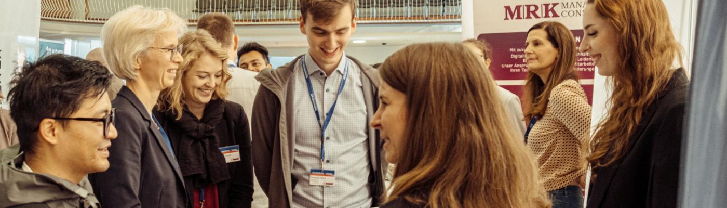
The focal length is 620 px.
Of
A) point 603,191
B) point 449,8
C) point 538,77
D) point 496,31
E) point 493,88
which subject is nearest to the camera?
point 493,88

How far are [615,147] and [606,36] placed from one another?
1.08 feet

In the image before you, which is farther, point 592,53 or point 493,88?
point 592,53

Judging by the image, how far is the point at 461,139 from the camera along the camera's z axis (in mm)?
1204

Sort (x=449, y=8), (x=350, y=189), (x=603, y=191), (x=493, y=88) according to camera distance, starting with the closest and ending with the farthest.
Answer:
(x=493, y=88) < (x=603, y=191) < (x=350, y=189) < (x=449, y=8)

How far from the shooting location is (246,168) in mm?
2852

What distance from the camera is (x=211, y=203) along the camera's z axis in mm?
2695

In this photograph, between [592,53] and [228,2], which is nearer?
[592,53]

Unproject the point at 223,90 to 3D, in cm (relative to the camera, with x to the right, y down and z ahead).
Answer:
(-63, -6, 279)

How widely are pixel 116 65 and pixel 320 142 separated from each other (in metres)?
0.82

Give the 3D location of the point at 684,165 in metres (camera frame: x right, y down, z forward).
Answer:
(0.29, 0.06, 0.56)

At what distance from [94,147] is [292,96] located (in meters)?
0.92

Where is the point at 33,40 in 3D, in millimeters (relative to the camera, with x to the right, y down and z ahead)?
(-1592, -304, 2988)

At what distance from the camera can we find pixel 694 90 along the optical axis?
1.77ft

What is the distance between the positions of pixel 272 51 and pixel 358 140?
1141cm

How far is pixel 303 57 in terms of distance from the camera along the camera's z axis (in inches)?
105

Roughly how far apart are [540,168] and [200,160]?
1518 millimetres

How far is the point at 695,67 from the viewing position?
0.53 meters

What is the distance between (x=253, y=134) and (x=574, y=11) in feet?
7.81

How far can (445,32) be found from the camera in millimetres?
12477

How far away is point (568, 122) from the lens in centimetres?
274

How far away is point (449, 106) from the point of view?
3.98ft

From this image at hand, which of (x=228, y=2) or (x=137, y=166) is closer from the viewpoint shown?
(x=137, y=166)
